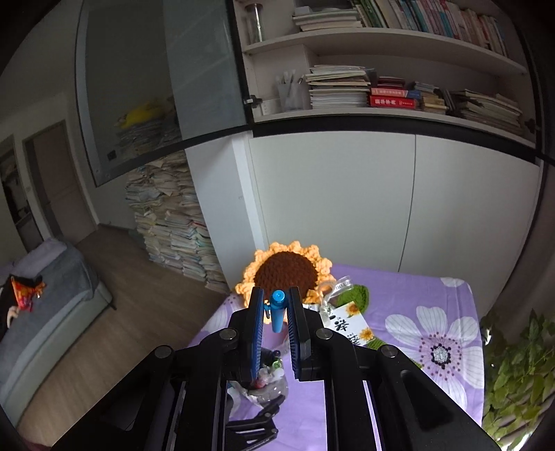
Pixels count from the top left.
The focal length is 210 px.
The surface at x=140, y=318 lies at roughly 1.098 m from the camera.
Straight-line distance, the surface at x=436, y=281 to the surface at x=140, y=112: 0.791 m.
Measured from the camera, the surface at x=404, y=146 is 0.477 m away.
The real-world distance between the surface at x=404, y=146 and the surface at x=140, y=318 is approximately 1.569 m.
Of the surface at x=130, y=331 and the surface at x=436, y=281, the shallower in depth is the surface at x=436, y=281.
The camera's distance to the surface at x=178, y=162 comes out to 0.872 m.
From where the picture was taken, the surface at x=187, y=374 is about 0.062 m away.
